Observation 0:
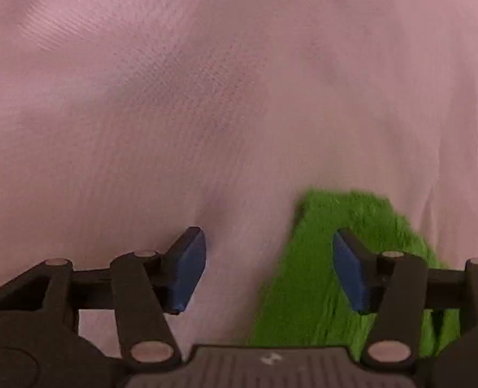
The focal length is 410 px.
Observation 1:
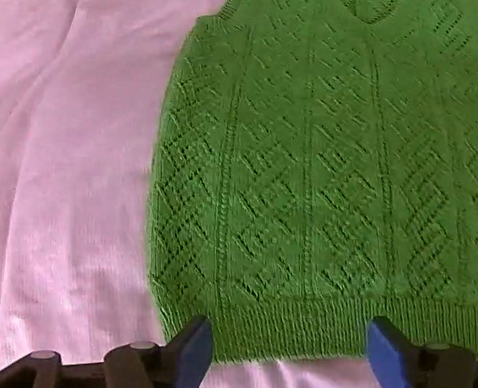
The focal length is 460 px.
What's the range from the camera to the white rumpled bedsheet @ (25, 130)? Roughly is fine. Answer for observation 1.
49cm
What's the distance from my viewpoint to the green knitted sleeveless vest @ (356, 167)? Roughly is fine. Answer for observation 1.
39cm
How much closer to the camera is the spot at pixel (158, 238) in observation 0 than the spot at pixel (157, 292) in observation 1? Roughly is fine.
25cm
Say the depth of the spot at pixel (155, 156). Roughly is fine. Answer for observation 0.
13cm
